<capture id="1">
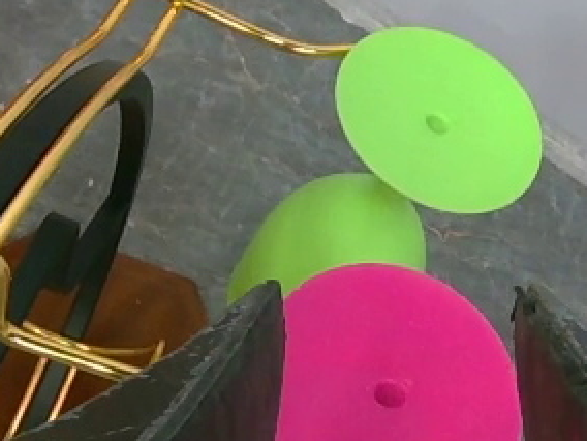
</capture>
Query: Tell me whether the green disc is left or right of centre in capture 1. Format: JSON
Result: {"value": "right"}
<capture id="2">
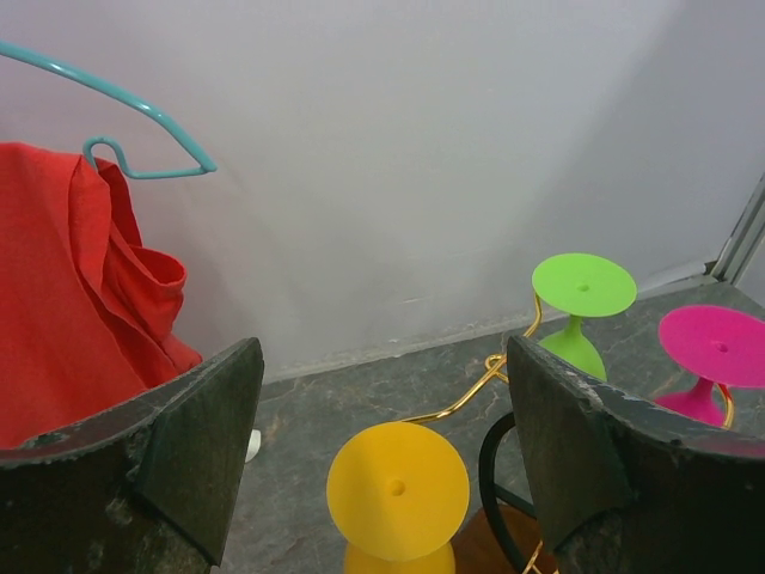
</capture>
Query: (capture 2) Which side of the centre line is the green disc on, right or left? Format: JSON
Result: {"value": "right"}
